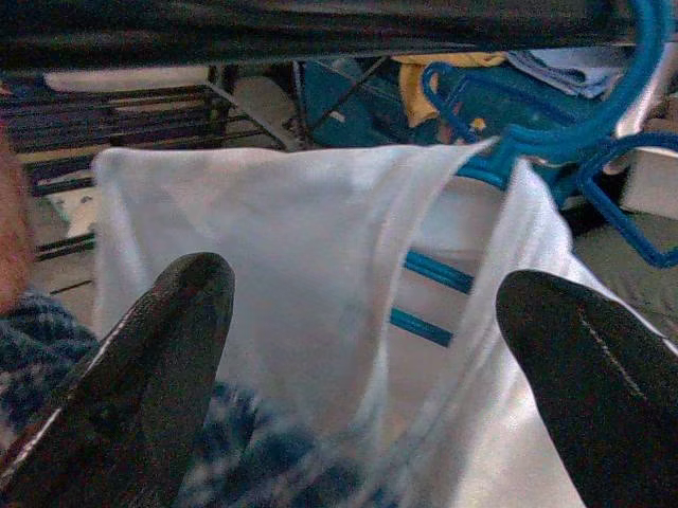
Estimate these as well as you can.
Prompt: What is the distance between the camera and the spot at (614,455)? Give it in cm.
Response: It's about 6.4 cm away.

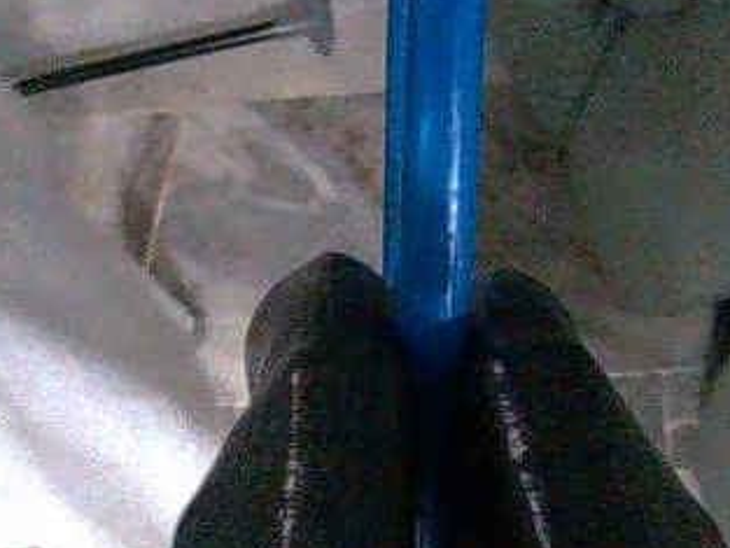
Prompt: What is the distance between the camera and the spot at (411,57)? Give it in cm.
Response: It's about 8.1 cm away.

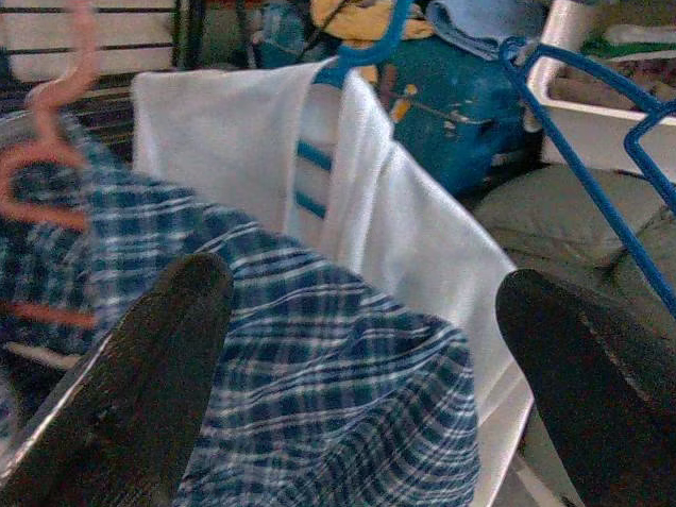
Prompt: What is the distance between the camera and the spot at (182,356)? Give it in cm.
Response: It's about 7.3 cm away.

